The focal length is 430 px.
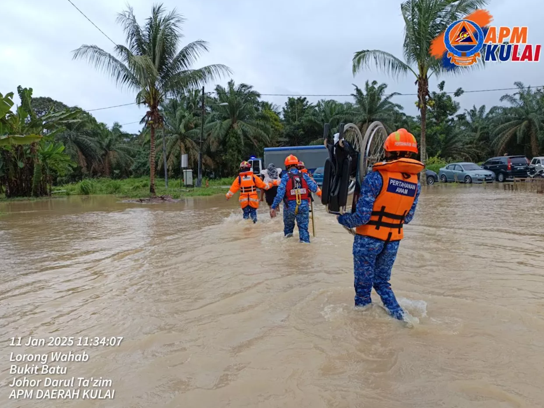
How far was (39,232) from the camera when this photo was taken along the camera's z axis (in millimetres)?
10783

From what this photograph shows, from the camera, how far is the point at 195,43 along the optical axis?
21004 mm

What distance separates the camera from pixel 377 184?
151 inches

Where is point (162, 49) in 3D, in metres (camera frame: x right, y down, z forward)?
(-5.17, -7.27, 20.41)

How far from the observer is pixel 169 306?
4768mm

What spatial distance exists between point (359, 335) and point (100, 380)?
7.00ft

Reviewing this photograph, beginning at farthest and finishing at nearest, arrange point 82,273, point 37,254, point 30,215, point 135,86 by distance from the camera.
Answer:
point 135,86
point 30,215
point 37,254
point 82,273

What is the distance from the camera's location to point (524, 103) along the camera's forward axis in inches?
1443

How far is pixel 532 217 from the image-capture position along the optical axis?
10761mm

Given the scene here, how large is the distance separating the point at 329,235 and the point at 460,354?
5.76 m

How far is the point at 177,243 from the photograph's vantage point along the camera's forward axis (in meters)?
8.78

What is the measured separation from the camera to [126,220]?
1301 centimetres

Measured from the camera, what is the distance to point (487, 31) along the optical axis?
2132cm

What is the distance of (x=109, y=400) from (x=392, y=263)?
8.59 feet

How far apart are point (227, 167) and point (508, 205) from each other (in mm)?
28449

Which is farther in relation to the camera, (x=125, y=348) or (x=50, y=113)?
(x=50, y=113)

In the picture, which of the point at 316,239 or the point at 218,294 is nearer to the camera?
the point at 218,294

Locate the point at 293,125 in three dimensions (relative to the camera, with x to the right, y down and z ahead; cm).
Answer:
(216, -784, 4316)

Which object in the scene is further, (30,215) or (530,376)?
(30,215)

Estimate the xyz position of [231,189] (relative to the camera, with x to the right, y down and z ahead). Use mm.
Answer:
(-1004, -349, 10621)

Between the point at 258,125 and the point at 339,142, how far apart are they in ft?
116

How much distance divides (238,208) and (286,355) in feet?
41.7

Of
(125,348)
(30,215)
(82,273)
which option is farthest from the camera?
(30,215)
